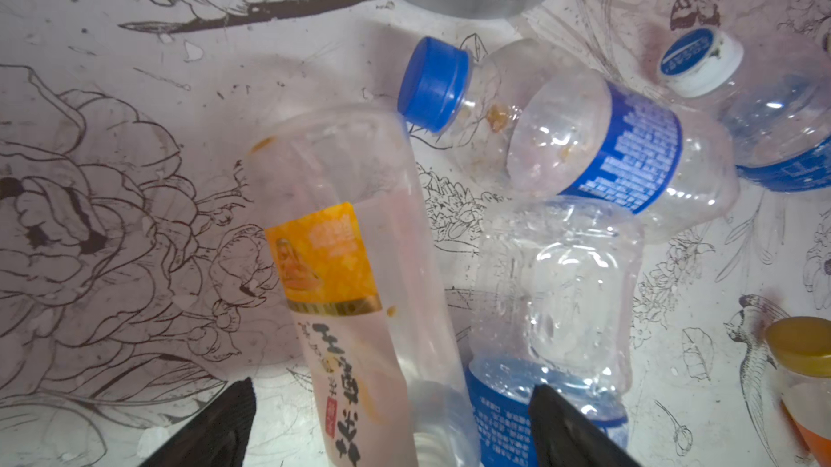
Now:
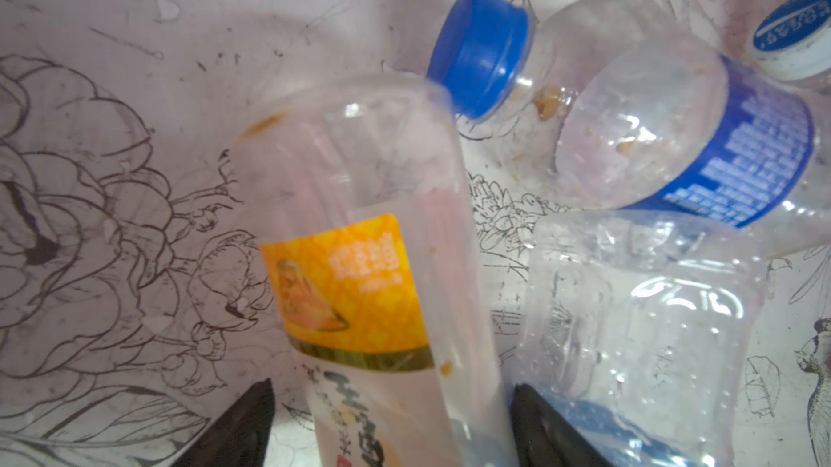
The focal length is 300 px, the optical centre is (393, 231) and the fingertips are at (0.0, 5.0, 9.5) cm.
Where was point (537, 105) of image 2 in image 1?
[489, 120]
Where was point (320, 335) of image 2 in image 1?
[306, 294]
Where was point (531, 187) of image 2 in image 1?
[487, 186]
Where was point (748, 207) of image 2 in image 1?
[641, 193]
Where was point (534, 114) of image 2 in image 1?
[487, 127]
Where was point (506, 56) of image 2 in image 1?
[454, 86]
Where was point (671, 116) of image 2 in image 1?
[571, 128]
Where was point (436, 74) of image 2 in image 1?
[404, 99]
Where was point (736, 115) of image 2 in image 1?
[620, 126]
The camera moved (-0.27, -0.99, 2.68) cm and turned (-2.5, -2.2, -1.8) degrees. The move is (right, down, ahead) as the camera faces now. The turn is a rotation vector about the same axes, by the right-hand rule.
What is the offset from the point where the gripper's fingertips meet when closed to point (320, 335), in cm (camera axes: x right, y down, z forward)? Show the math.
Match in image 1: (306, 294)
Lens distortion: small
Corrected for the turn = (306, 294) rotated by (2.5, 2.2, 1.8) degrees = (317, 277)
Shift in y = 277 - 335 = -58 px
Pixels from centre = 277 - 231 = 46 px
Depth = (focal length × move down - pixels from centre × move ahead) / shift = (300 × (-0.99) - 46 × 2.68) / (-58) = (-297 - 123.28) / (-58) = -420.28 / (-58) = 7.2 cm
Right of the camera = (x - centre x) × depth / focal length = (320 - 393) × 7.2 / 300 = -1.8 cm
Down from the camera = (y - centre y) × depth / focal length = (335 - 231) × 7.2 / 300 = 2.5 cm
Offset = (right, down, depth) - fingertips = (-1.8, 2.5, 7.2) - (0.0, 5.0, 9.5) = (-1.8, -2.5, -2.3) cm
Would the fingertips close on that exact spot? no
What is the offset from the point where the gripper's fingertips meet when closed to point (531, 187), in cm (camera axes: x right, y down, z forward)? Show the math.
Match in image 1: (487, 186)
Lens distortion: small
Corrected for the turn = (487, 186) rotated by (2.5, 2.2, 1.8) degrees = (502, 175)
Shift in x = 502 - 531 = -29 px
Pixels from centre = 502 - 393 = 109 px
Depth = (focal length × move right - pixels from centre × move ahead) / shift = (300 × (-0.27) - 109 × 2.68) / (-29) = (-81 - 292.12) / (-29) = -373.12 / (-29) = 12.9 cm
Right of the camera = (x - centre x) × depth / focal length = (531 - 393) × 12.9 / 300 = 5.9 cm
Down from the camera = (y - centre y) × depth / focal length = (187 - 231) × 12.9 / 300 = -1.9 cm
Offset = (right, down, depth) - fingertips = (5.9, -1.9, 12.9) - (0.0, 5.0, 9.5) = (5.9, -6.9, 3.4) cm
Would the fingertips close on that exact spot? no
